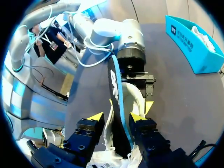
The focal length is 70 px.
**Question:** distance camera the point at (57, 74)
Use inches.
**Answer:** 67.3 in

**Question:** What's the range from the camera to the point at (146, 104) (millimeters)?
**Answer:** 173 mm

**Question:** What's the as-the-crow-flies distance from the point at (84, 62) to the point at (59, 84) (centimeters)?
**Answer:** 201.7 cm

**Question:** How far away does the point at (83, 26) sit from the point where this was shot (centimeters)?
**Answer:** 24.9 cm

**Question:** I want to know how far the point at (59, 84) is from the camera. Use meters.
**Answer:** 1.745 m

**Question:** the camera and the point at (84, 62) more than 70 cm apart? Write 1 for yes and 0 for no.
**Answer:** 0

